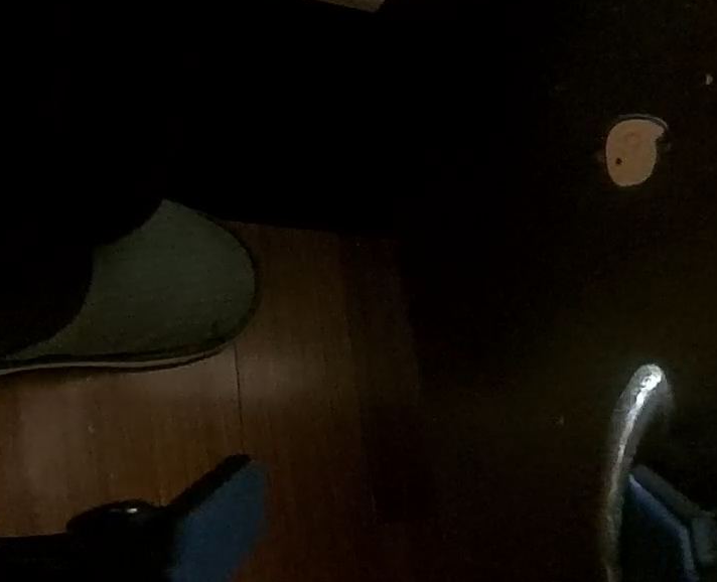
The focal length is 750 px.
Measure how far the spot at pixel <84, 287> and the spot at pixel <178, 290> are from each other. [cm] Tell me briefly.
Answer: distance from the spot at pixel <84, 287> to the spot at pixel <178, 290> is roughly 5.8 centimetres
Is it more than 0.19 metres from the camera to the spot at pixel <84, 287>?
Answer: Yes
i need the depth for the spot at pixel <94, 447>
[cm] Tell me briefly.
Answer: The spot at pixel <94, 447> has a depth from the camera of 39.2 centimetres.
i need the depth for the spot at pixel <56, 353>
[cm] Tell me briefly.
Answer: The range from the camera to the spot at pixel <56, 353> is 36.9 centimetres.
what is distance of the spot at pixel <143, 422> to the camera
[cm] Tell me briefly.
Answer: Looking through the camera, the spot at pixel <143, 422> is about 41.0 centimetres away.
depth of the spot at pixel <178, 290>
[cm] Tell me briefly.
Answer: Along the camera's viewing axis, the spot at pixel <178, 290> is 39.3 centimetres out.
